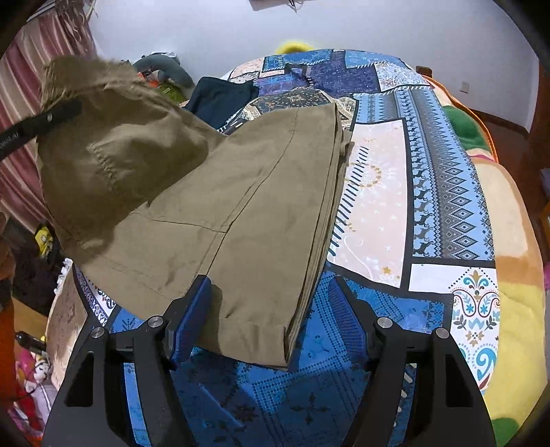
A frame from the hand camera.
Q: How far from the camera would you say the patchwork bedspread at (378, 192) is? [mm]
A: around 208 mm
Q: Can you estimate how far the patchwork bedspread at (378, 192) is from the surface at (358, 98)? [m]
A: around 0.309 m
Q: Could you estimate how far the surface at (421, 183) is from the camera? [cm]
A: around 18.1 cm
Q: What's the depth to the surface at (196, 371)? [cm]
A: around 9.6 cm
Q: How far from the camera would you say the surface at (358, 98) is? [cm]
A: around 37.6 cm
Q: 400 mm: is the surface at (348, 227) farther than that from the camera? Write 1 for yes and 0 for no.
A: 0
